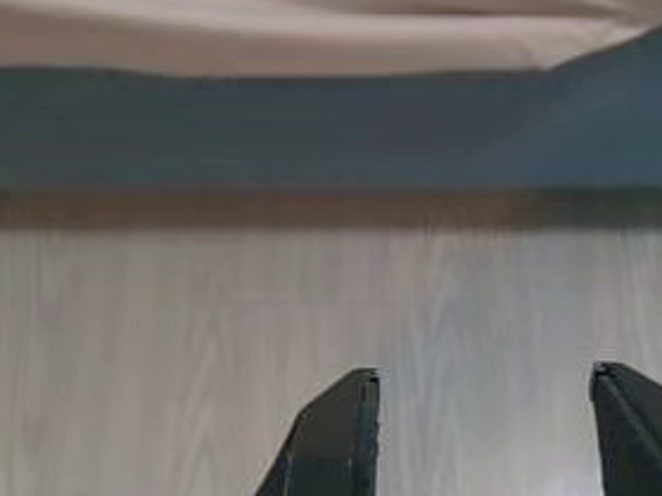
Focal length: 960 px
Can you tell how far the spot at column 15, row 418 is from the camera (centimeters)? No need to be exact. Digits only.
74
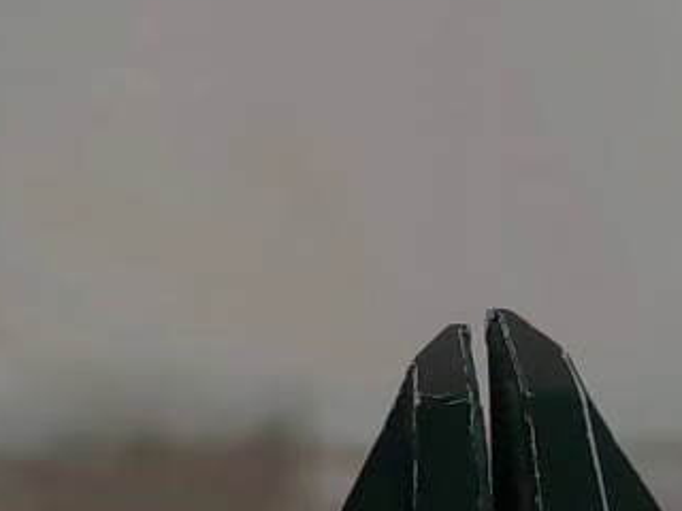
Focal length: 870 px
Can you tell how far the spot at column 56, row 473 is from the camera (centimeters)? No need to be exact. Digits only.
28
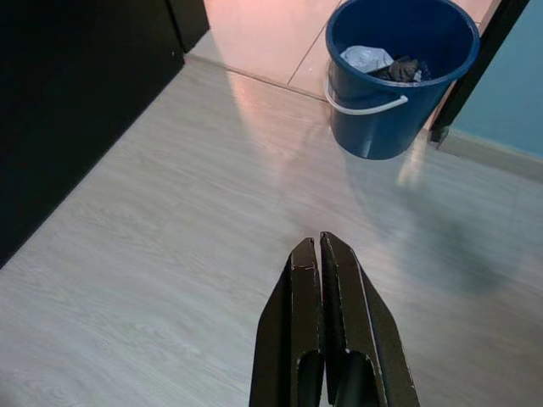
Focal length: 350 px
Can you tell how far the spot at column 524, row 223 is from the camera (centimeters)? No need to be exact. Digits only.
80
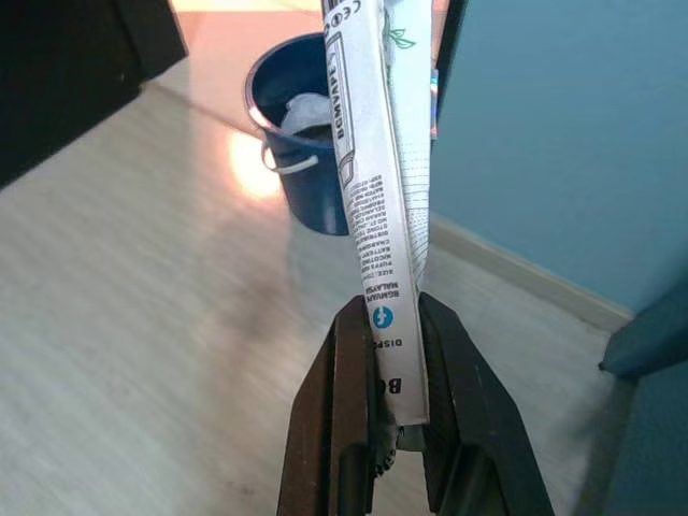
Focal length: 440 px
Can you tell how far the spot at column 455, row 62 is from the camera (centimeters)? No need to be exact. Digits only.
56
